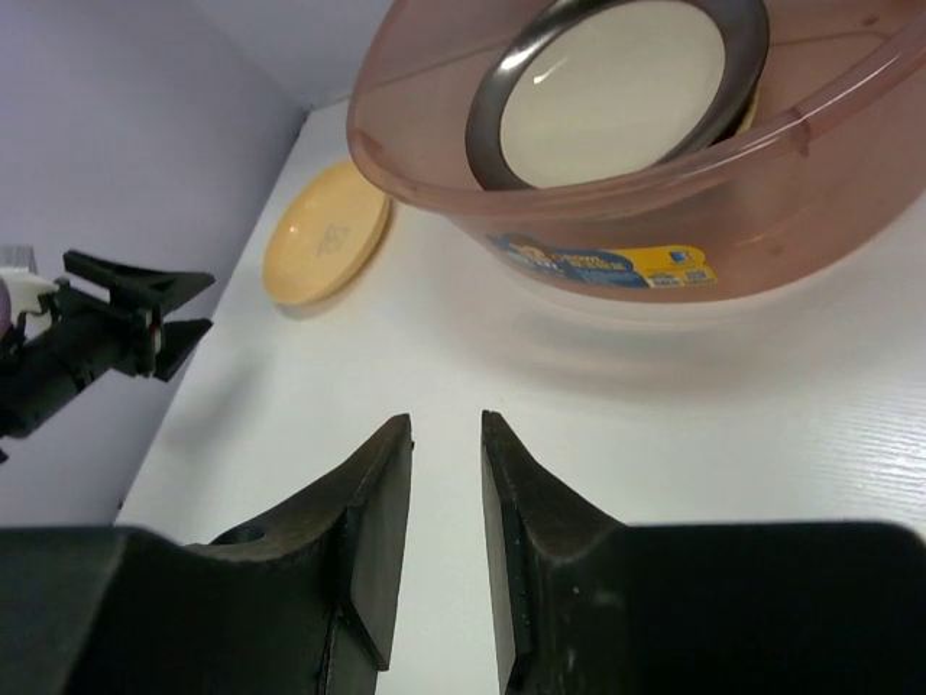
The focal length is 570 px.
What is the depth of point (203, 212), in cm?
82.5
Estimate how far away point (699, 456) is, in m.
0.329
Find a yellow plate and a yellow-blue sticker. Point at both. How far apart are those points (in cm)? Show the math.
Yellow plate: at (333, 225), depth ≈ 67.8 cm
Yellow-blue sticker: at (657, 267), depth ≈ 32.1 cm
Difference across the image ≈ 28.4 cm
Depth difference = 67.8 − 32.1 = 35.7 cm
Total distance = √(difference across the image² + depth difference²) = √(28.4² + 35.7²) = 45.6 cm
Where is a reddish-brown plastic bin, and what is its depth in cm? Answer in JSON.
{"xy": [776, 201], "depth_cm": 26.3}
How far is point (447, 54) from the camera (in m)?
0.493
